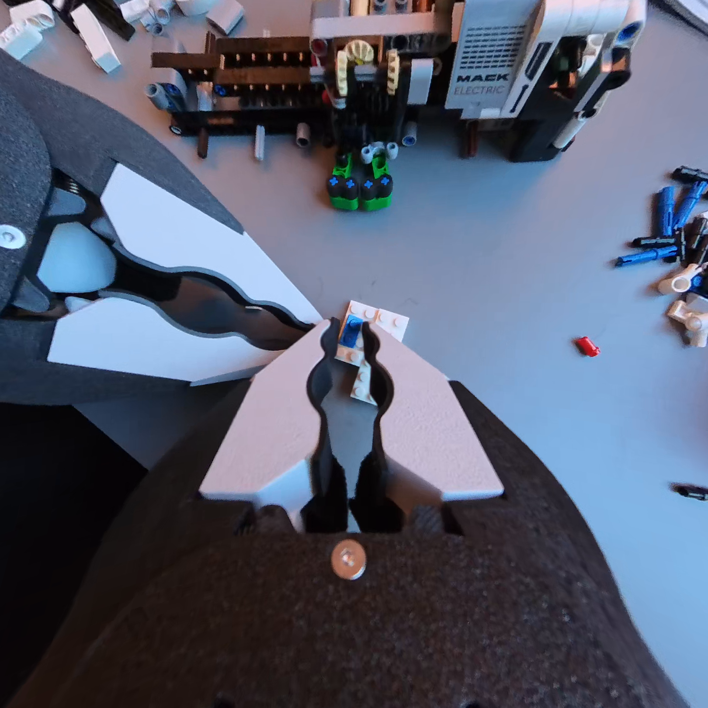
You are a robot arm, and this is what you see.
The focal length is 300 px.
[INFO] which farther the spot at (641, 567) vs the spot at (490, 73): The spot at (641, 567).
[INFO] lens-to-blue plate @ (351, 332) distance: 6.2 inches.
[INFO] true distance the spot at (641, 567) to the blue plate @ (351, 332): 7.3 inches.
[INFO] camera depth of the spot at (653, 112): 5.9 inches.
